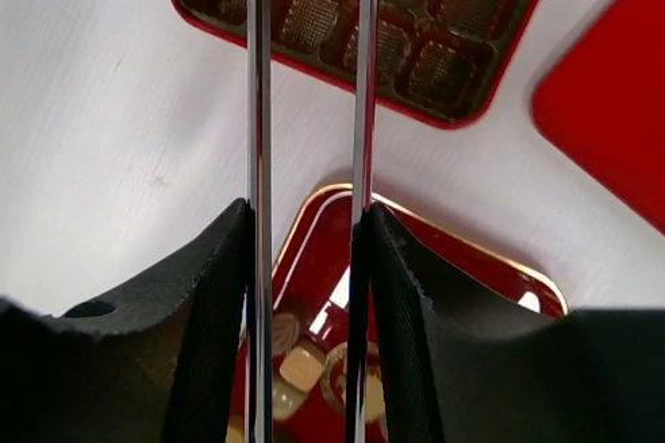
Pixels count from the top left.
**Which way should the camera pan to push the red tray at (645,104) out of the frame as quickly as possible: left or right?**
left

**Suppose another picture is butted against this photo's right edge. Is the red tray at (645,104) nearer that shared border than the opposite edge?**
yes

